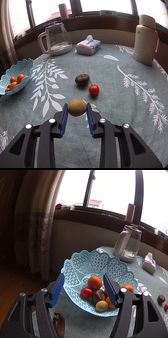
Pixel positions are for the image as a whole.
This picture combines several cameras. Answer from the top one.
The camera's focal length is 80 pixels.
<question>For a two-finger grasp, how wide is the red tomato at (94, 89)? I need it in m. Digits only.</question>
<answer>0.027</answer>
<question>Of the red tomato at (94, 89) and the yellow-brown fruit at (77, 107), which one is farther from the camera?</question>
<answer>red tomato</answer>
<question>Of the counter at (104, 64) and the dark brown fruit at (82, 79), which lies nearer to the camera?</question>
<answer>dark brown fruit</answer>
